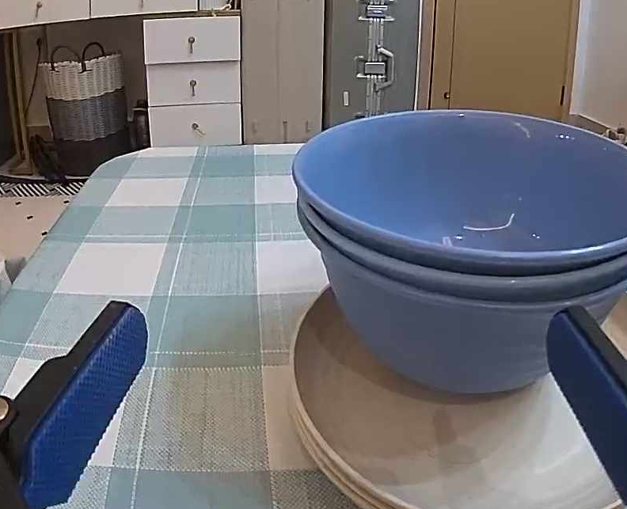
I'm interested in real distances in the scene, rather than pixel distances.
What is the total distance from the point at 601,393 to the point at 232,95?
1.681 metres

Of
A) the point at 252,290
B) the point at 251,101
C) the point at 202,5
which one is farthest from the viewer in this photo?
the point at 251,101

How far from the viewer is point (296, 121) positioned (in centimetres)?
170.1

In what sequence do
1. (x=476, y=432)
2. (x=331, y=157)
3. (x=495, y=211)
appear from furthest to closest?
(x=495, y=211), (x=331, y=157), (x=476, y=432)

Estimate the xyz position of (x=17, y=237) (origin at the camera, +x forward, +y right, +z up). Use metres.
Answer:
(1.215, -0.851, 0.010)

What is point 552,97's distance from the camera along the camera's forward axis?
2.362 m

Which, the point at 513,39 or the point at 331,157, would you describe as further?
the point at 513,39

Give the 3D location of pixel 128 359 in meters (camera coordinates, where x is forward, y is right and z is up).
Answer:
(0.101, -0.040, -0.024)

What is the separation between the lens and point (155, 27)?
144.3cm

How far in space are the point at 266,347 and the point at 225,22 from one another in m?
1.497

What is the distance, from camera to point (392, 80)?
5.435ft

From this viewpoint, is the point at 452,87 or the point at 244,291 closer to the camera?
the point at 244,291

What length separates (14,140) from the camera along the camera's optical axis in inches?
67.28

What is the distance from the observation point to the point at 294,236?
0.376 metres

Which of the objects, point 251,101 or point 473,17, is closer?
point 251,101

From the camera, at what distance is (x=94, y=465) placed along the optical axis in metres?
0.179

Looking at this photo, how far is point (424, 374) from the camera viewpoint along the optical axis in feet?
0.623

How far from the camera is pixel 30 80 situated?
1.685 m

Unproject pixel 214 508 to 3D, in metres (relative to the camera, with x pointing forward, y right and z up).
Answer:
(0.167, -0.039, -0.099)

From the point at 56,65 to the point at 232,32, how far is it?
0.642 meters

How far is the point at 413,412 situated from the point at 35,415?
172 millimetres

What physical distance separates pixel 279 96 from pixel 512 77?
4.476 feet

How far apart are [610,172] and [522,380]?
125 millimetres
